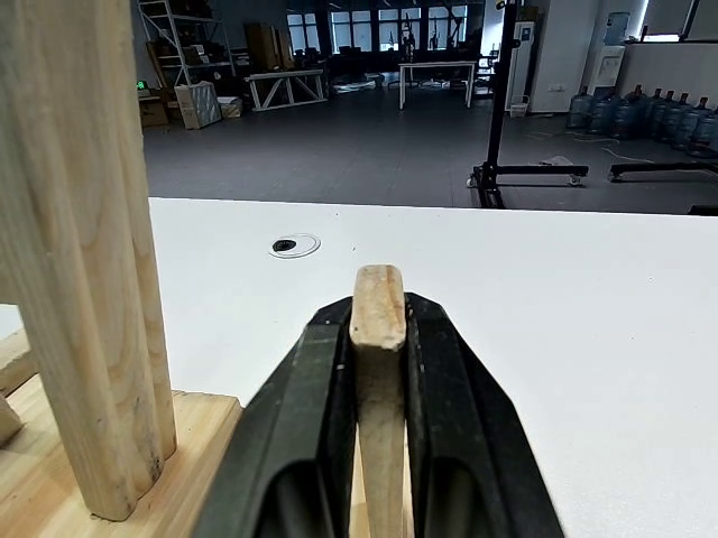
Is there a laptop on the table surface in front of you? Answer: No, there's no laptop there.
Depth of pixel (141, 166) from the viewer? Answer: I'd estimate 8.6 centimetres.
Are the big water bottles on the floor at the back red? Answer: No, they're blue.
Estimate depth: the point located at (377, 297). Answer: It's 8.7 centimetres away.
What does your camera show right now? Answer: My black gripper is holding a light wooden piece above a white tabletop, with a wooden structure on the left and a large room with tables, shelves and water bottles behind.
